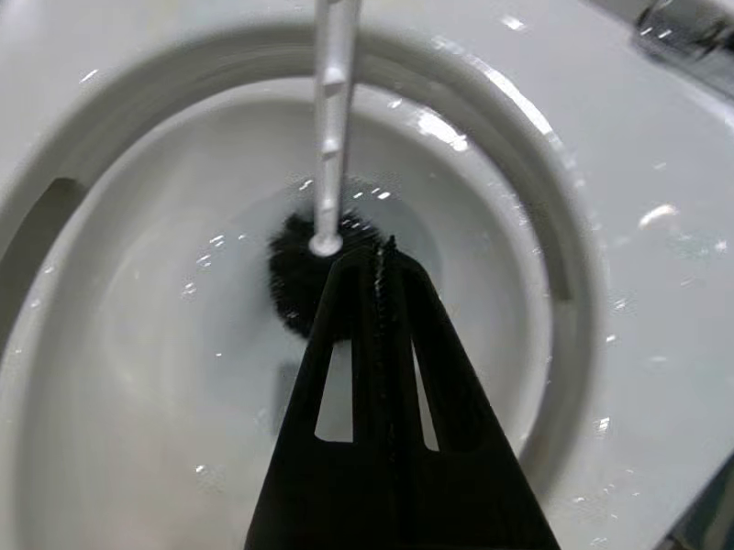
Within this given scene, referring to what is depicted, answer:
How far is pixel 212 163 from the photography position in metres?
0.36

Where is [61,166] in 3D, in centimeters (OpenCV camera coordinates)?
(-15.2, -5.4, 28.4)

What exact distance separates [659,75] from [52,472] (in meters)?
0.38

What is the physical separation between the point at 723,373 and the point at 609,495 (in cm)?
7.2

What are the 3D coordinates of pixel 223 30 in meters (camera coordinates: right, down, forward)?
(-0.067, -0.112, 0.270)

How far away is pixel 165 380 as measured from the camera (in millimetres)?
399

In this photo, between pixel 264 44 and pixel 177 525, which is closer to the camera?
pixel 264 44

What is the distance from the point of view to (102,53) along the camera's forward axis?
0.26 m

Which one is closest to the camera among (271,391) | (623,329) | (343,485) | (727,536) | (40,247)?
(343,485)

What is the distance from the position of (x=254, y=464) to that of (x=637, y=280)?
273 millimetres

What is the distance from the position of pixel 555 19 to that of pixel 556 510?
0.22 metres

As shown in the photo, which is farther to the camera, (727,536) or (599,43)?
(727,536)

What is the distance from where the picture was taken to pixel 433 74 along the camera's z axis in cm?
28.8

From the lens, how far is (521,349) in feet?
1.12

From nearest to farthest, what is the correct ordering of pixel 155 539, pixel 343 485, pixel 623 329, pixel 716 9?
1. pixel 343 485
2. pixel 716 9
3. pixel 623 329
4. pixel 155 539

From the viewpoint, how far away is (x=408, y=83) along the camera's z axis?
0.31 m

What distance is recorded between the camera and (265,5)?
266 mm

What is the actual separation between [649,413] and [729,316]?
5.4 centimetres

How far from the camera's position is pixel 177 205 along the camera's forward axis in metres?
0.37

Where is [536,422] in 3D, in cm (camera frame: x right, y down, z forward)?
(8.9, 7.9, 32.1)

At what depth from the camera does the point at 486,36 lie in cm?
26.8

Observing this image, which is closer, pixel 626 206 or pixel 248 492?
pixel 626 206

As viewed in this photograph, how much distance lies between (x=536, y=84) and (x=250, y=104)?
156 millimetres
